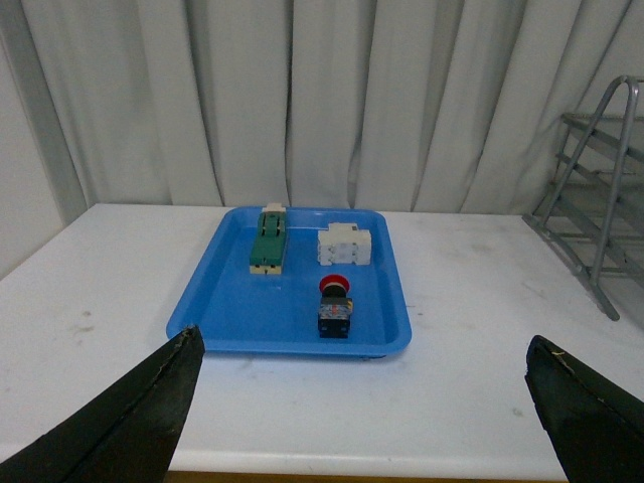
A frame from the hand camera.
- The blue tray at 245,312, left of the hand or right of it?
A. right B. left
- B
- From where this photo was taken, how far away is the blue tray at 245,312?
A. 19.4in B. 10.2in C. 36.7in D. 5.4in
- A
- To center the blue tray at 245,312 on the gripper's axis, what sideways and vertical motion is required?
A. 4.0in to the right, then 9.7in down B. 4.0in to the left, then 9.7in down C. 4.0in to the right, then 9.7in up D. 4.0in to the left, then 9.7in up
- B
